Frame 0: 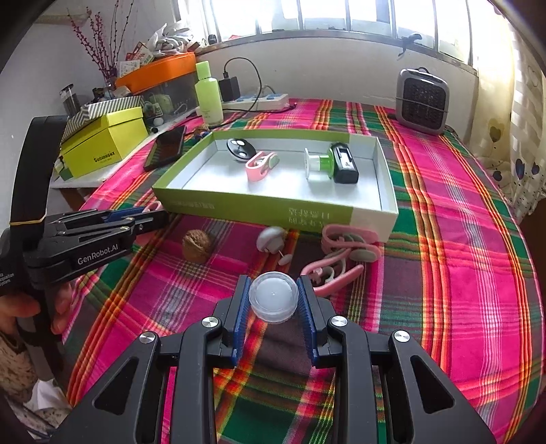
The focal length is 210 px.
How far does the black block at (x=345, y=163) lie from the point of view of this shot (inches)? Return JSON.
{"result_in": 8.4}

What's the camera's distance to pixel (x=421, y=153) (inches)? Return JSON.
{"result_in": 10.3}

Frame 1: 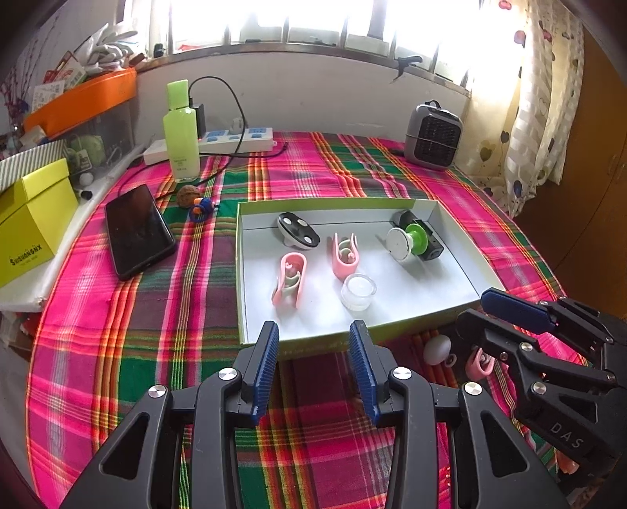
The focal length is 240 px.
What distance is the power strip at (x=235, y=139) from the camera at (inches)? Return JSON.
{"result_in": 14.6}

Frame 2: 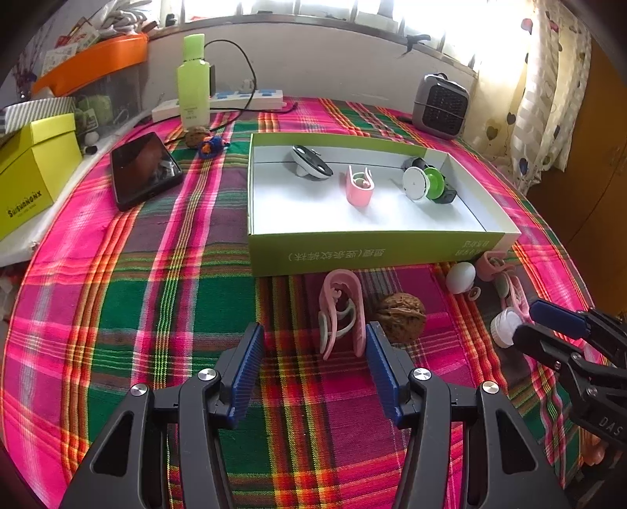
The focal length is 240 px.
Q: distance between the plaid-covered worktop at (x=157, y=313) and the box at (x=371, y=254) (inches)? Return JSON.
{"result_in": 5.4}

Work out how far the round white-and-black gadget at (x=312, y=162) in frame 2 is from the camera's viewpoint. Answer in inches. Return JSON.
{"result_in": 8.0}

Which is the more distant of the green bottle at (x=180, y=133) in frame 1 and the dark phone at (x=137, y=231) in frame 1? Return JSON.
{"result": "green bottle"}

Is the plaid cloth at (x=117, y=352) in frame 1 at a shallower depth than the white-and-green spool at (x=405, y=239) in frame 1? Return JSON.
{"result": true}

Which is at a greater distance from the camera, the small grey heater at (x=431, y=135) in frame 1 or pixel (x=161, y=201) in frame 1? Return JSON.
{"result": "small grey heater at (x=431, y=135) in frame 1"}

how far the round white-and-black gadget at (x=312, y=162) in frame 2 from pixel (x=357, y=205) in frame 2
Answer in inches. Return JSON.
{"result_in": 2.2}

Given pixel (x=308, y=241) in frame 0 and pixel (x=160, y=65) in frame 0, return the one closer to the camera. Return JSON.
{"result": "pixel (x=308, y=241) in frame 0"}

